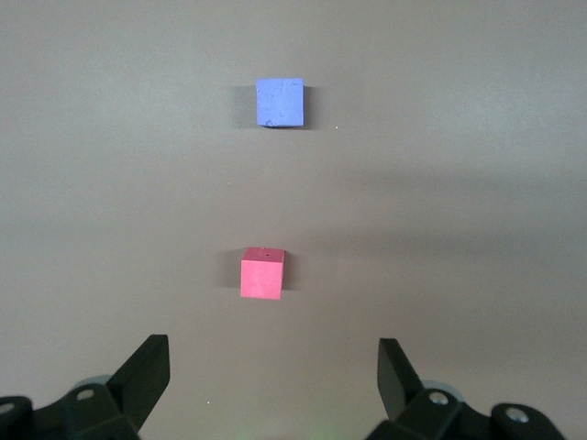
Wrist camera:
### Of the two, the spot at (444, 424) and the purple-blue cube located at (281, 103), which is closest to the camera?
spot at (444, 424)

### Of the two, the spot at (543, 352) and the spot at (336, 16), which is closest to the camera?
spot at (336, 16)

### Of the two, the pinkish-red cube located at (262, 273) and the spot at (41, 311), which is closest to the camera?
pinkish-red cube located at (262, 273)

### Of the two, the spot at (159, 270) and the spot at (27, 408), which is closest to the camera?
spot at (27, 408)

### How far into the scene is the spot at (336, 31), counting from the camera in cm? Just the number.
49.5

### Could you work out the distance between the pinkish-red cube located at (262, 273) and the purple-blue cube located at (281, 103) in cm? Just the number.
24.0

